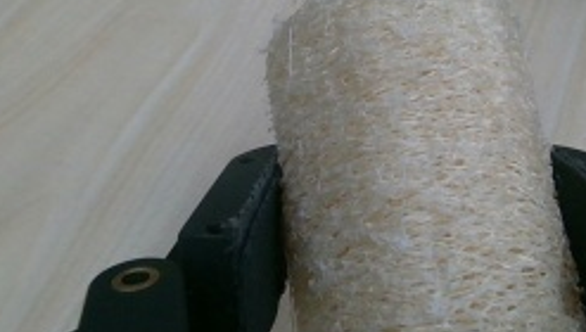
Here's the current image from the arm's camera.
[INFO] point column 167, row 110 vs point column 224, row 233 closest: Point column 224, row 233.
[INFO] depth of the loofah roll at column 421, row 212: 0.065 meters.
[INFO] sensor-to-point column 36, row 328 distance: 0.147 meters.
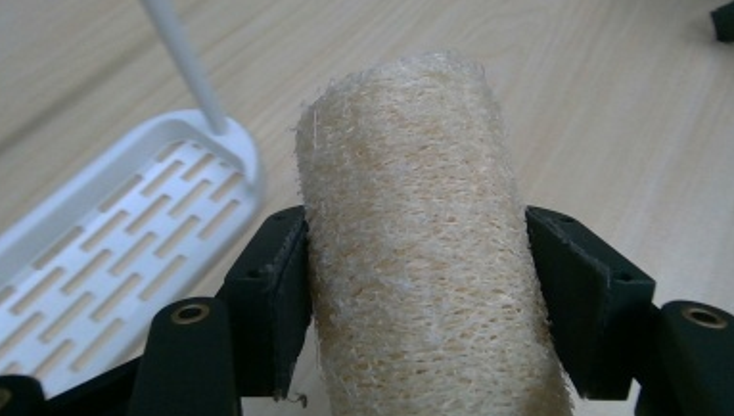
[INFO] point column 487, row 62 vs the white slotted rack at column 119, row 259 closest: The white slotted rack at column 119, row 259.
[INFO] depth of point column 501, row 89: 0.216 meters.
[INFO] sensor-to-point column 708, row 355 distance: 0.055 meters.
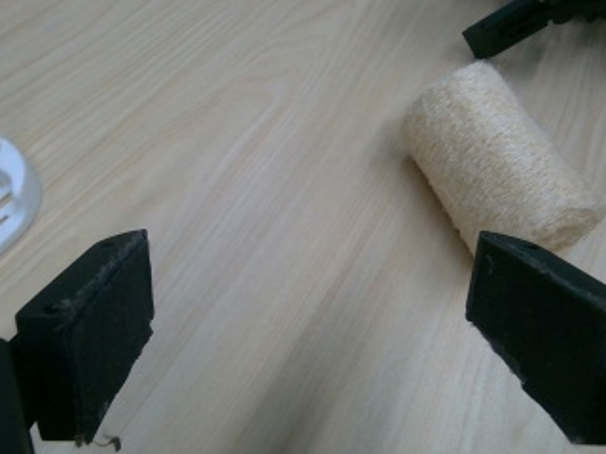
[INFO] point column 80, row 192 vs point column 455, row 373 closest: Point column 455, row 373.
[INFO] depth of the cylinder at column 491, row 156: 0.163 meters.
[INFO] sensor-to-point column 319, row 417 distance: 0.148 meters.
